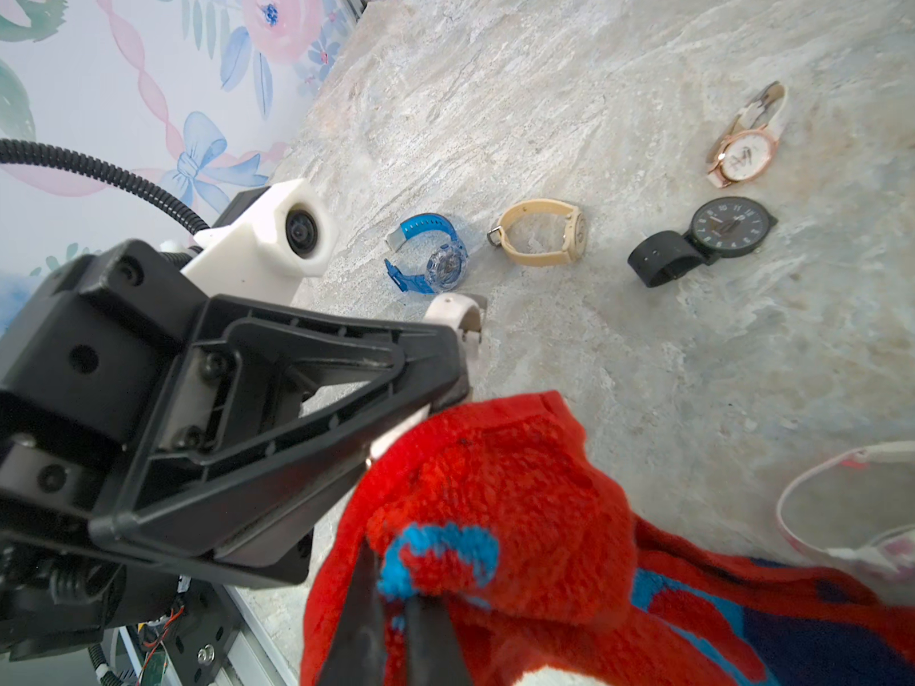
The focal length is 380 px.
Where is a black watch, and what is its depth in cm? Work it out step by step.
Location: (732, 222)
Edge pixels: (693, 216), (710, 264)
Apparent span = √((710 - 693)² + (264 - 216)²) = 51 px
Actual span ≈ 3.2 cm
Distance from the camera = focal length · actual span / apparent span = 380 · 3.2 / 51 = 23.8 cm
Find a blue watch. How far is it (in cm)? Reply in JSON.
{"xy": [446, 265], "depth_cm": 32.4}
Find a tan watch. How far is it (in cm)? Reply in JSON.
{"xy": [541, 206], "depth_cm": 31.2}
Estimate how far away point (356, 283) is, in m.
0.405
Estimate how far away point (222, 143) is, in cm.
58.9
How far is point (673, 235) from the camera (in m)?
0.240
